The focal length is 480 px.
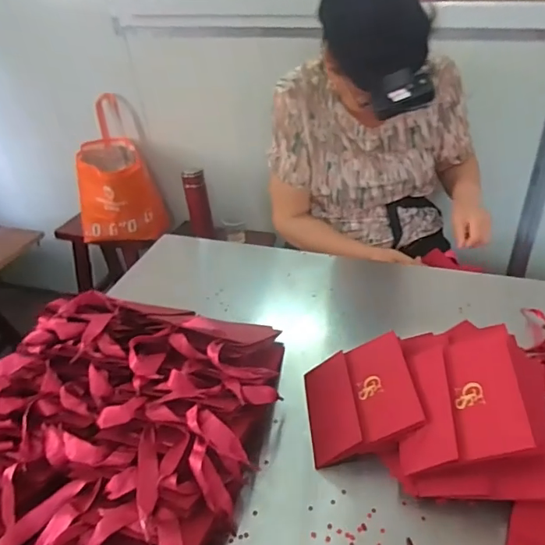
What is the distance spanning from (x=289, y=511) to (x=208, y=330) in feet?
0.76

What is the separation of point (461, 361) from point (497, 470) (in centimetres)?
12.0

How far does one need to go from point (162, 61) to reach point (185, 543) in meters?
1.33

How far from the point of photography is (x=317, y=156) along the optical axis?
1.01 m

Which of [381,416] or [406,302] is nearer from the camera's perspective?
[381,416]

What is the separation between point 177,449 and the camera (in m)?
0.52

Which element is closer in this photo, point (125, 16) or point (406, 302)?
point (406, 302)

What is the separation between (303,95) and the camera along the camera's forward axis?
1.00 metres

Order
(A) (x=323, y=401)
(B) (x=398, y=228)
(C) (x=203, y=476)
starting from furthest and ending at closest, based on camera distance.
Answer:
(B) (x=398, y=228) > (A) (x=323, y=401) > (C) (x=203, y=476)

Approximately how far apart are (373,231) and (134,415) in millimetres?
714

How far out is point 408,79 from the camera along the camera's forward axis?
0.77m

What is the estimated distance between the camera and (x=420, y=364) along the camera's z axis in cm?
55.1

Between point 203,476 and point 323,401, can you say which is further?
point 323,401

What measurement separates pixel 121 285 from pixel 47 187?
1.35 m

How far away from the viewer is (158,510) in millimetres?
470

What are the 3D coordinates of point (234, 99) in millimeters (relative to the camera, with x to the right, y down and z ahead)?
(-108, -533, 1492)

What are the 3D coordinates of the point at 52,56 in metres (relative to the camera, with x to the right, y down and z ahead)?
(-0.748, -0.749, 1.747)

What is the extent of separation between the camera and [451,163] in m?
1.09

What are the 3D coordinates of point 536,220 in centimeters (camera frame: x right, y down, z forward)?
(73.8, -14.6, 125.9)

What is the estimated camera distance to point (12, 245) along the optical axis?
1544 mm

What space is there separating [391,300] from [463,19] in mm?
661

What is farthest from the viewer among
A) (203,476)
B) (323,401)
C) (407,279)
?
(407,279)

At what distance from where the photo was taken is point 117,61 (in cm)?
144.7
